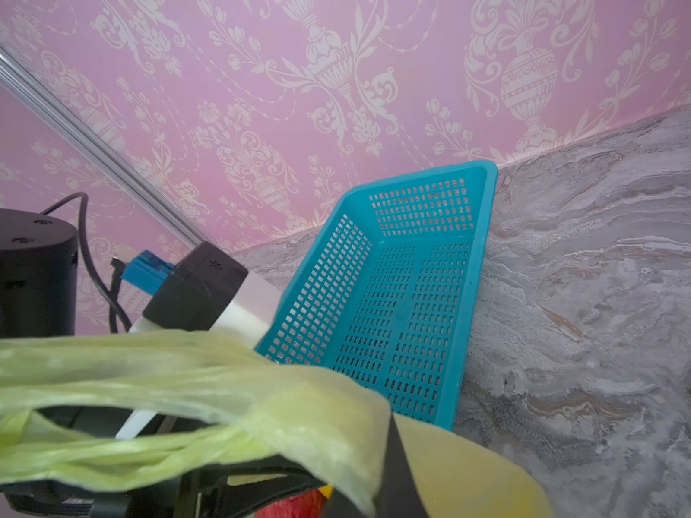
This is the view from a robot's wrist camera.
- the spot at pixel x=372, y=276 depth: 19.7 inches
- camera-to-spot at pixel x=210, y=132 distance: 25.2 inches
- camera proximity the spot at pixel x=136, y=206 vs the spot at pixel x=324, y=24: the spot at pixel x=324, y=24
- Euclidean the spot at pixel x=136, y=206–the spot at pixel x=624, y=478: 39.0 inches
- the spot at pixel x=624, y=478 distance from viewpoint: 8.2 inches
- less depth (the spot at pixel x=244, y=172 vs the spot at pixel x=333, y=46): the spot at pixel x=333, y=46
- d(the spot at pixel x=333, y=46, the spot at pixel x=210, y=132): 12.8 inches
